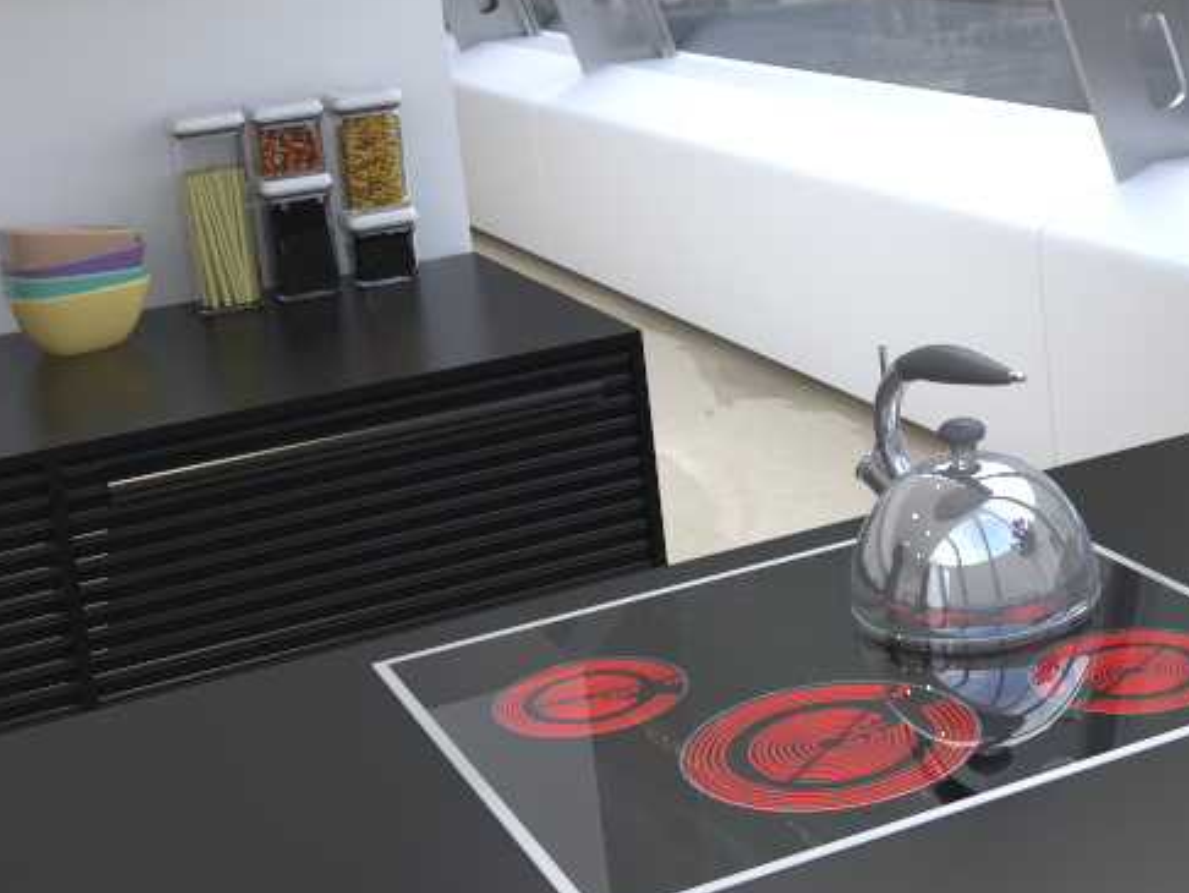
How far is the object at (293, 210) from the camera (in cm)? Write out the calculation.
Opposite edges: (183, 217), (407, 184)
Physical size: about 36.7 cm
Size in the image = sqrt((407 - 183)^2 + (217 - 184)^2) = 226 px
Focal length: about 2170 px
Distance from the camera = focal length * physical size / size in the image = 2170 * 36.7 / 226 = 352.4 cm
